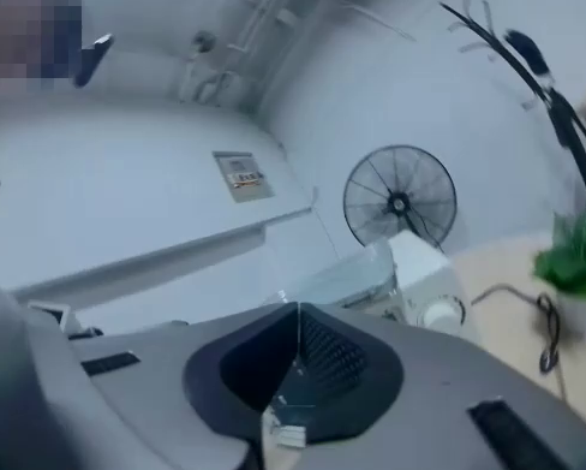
- camera depth of the oven at pixel (423,265): 18.4 centimetres
- camera depth of the point at (131,245): 81.6 centimetres
- camera depth of the point at (198,291): 110.7 centimetres
- camera depth of the point at (217,147): 153.2 centimetres
